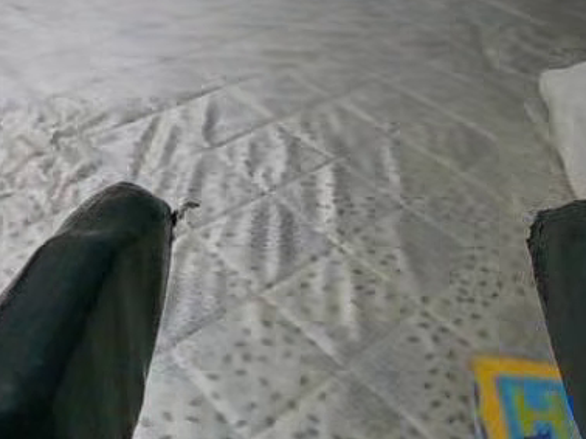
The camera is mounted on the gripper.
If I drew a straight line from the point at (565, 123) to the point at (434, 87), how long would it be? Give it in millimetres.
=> 189
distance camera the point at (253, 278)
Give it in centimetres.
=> 57.5
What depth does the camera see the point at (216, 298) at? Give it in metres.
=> 0.553
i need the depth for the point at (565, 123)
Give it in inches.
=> 28.9
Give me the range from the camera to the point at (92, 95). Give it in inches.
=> 30.5
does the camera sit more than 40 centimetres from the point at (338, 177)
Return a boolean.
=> true
